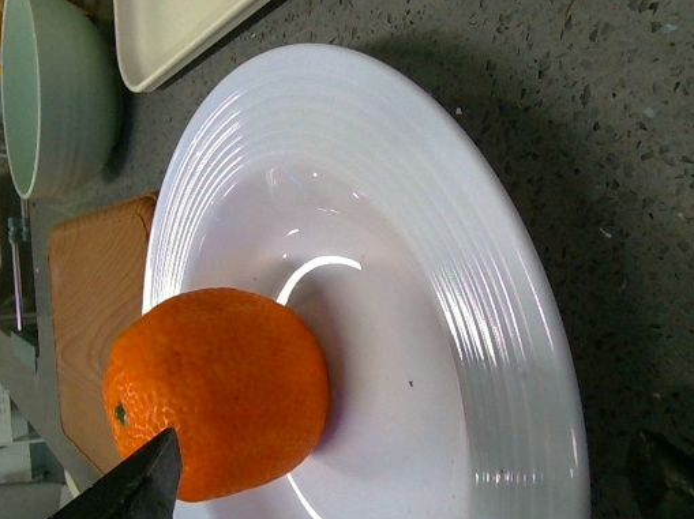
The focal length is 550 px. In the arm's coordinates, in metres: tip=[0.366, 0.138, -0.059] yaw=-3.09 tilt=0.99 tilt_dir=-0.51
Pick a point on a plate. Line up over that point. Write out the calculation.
Plate: at (457, 301)
Where the gripper would land: (472, 424)
Error right in the image ≈ -0.004 m
Error up in the image ≈ 0.025 m
Image right, in the arm's axes = (cos(yaw), sin(yaw)) = (cos(-3.09), sin(-3.09)) = (-0.999, -0.052)
Image up, in the arm's axes = (-sin(yaw), cos(yaw)) = (0.052, -0.999)
Move = error right × image right + error up × image up = -0.004 × (-0.999, -0.052) + 0.025 × (0.052, -0.999) = (0.005, -0.025) m
Target = tip + move = (0.366, 0.138) + (0.005, -0.025) = (0.371, 0.113) m
Length of the move = √(0.005² + (-0.025)²) = 0.025 m
Lined up already (within 0.02 m)? 0.025 ≥ 0.02, so no
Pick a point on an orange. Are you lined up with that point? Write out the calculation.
Orange: at (218, 398)
Where the gripper would land: (472, 424)
Error right in the image ≈ -0.073 m
Error up in the image ≈ -0.005 m (measured in the arm's xy plane; from this camera angle, the point appears above the landing spot)
Image right, in the arm's axes = (cos(yaw), sin(yaw)) = (cos(-3.09), sin(-3.09)) = (-0.999, -0.052)
Image up, in the arm's axes = (-sin(yaw), cos(yaw)) = (0.052, -0.999)
Move = error right × image right + error up × image up = -0.073 × (-0.999, -0.052) + (-0.005) × (0.052, -0.999) = (0.073, 0.009) m
Target = tip + move = (0.366, 0.138) + (0.073, 0.009) = (0.439, 0.147) m
Length of the move = √(0.073² + 0.009²) = 0.074 m
Lined up (within 0.02 m)? 0.074 ≥ 0.02, so no
